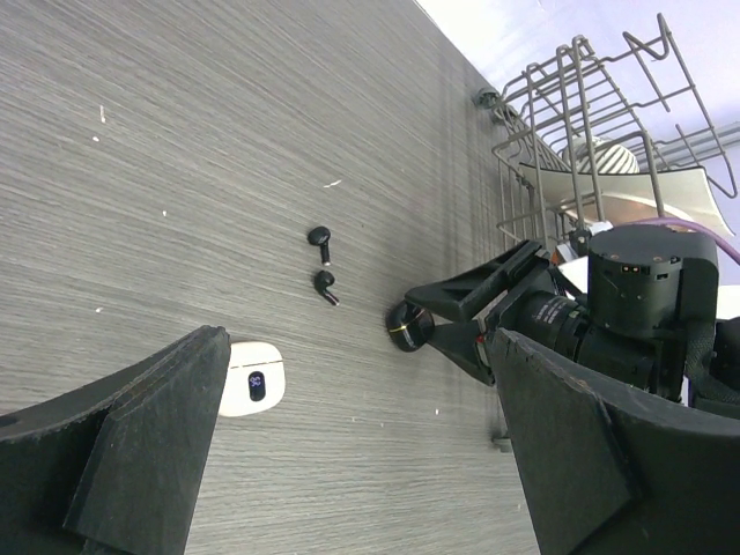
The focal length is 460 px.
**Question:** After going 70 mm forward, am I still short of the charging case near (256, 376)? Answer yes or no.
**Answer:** No.

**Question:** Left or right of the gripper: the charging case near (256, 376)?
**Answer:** Left.

